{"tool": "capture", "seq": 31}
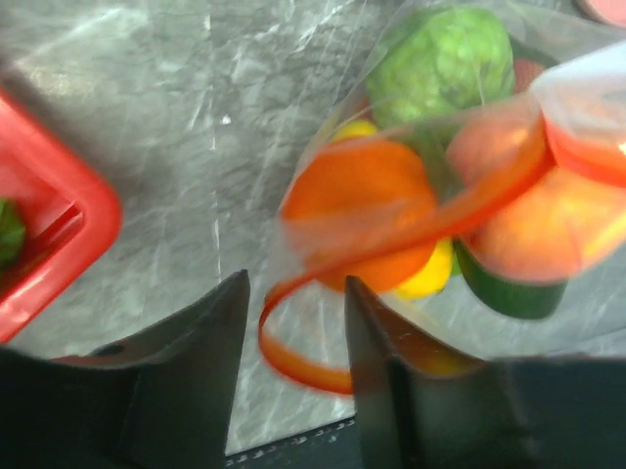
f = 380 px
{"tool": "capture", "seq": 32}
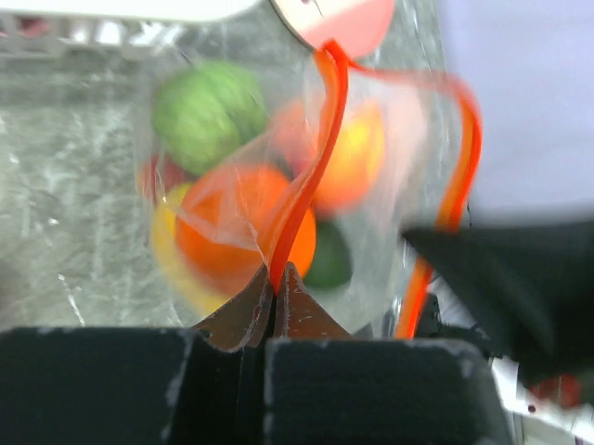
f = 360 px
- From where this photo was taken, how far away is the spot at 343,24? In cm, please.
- Roughly 45.7 cm.
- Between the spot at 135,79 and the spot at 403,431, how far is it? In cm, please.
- Roughly 37.4 cm.
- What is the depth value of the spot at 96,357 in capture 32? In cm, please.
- Roughly 3.2 cm.
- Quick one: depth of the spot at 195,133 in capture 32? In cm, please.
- Roughly 27.4 cm.
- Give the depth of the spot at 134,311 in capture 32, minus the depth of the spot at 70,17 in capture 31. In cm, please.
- 14.4 cm.
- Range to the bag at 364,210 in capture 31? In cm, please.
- Roughly 16.5 cm.
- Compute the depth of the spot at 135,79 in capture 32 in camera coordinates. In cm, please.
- Roughly 33.2 cm.
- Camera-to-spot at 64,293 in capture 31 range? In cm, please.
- Roughly 22.6 cm.
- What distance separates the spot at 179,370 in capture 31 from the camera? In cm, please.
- Roughly 7.5 cm.
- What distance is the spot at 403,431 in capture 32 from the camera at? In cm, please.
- Roughly 2.8 cm.
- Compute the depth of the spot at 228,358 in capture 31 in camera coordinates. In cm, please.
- Roughly 11.8 cm.
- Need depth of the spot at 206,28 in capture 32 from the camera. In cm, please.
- Roughly 36.7 cm.
